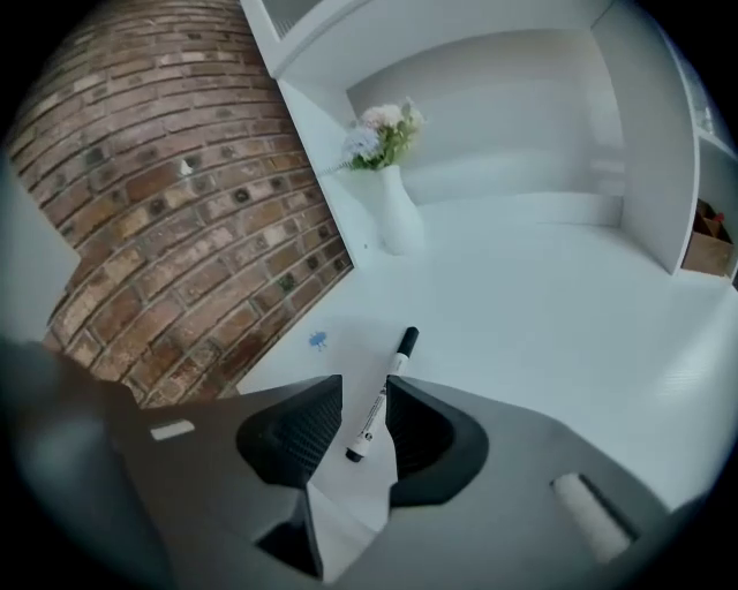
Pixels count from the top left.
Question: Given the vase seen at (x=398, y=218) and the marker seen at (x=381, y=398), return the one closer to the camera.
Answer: the marker

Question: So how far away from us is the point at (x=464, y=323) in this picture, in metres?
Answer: 0.195 m

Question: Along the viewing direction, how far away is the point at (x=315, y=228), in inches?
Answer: 19.4 in

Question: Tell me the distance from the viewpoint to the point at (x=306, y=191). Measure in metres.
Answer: 0.451 m

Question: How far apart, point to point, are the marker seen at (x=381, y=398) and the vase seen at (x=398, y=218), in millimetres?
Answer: 347 mm

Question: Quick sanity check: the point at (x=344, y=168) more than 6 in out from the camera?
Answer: yes

